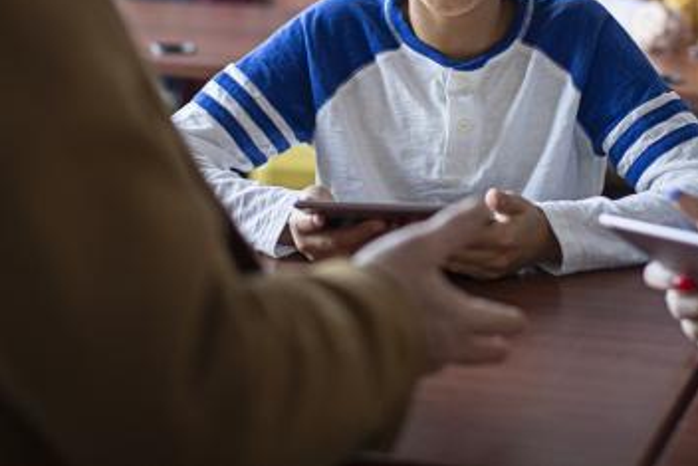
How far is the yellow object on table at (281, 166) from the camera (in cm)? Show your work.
Endpoints: (255, 179), (313, 150)
Physical size ≈ 11.3 cm
Apparent size = √((313 - 255)² + (179 - 150)²) = 65 px
Focal length ≈ 1530 px
Depth = focal length · physical size / apparent size = 1530 · 11.3 / 65 = 266.0 cm
